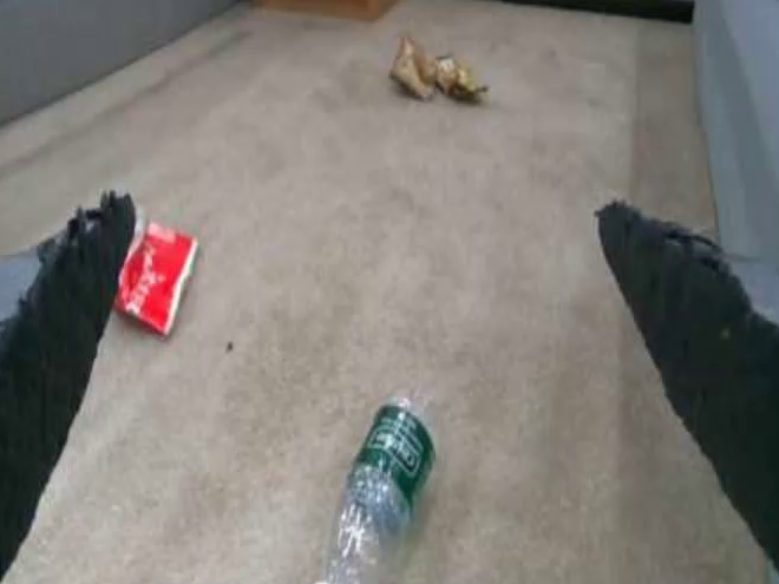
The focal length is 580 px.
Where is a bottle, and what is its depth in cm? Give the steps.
Position in the image: (394, 460)
Edge pixels: (345, 486), (412, 512)
Apparent span = sqrt((412 - 345)**2 + (512 - 486)**2) = 72 px
Actual span ~ 5.7 cm
Distance = focal length * actual span / apparent span = 580 * 5.7 / 72 = 45.9 cm
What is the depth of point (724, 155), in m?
0.818
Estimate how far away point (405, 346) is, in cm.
67.1
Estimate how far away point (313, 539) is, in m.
0.494
